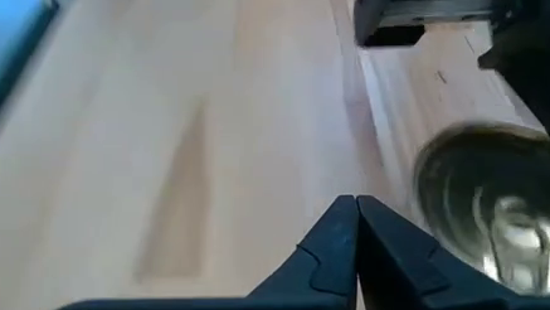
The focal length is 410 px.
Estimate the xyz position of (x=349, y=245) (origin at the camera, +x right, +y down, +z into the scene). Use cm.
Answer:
(1.4, 1.7, 7.5)

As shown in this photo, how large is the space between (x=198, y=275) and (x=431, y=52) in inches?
8.14

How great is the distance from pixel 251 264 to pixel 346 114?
10.6 centimetres

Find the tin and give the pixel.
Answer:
(529, 223)

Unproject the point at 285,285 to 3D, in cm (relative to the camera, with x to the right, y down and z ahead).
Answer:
(0.2, 1.9, 6.2)

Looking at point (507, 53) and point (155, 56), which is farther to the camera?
point (155, 56)

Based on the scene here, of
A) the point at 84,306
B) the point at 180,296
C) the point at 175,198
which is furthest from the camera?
the point at 175,198

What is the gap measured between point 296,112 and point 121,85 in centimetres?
12.0

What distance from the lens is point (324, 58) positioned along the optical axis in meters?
0.28

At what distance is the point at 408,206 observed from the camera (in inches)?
7.93

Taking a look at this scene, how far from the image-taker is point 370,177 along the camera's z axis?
215 mm

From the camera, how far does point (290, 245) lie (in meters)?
0.20

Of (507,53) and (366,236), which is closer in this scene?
(366,236)

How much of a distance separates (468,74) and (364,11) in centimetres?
13.8

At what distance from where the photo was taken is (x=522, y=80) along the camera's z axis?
167mm

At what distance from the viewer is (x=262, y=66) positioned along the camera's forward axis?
28.0 cm

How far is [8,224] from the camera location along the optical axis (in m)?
0.22

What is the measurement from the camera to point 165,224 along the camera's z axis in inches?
8.29
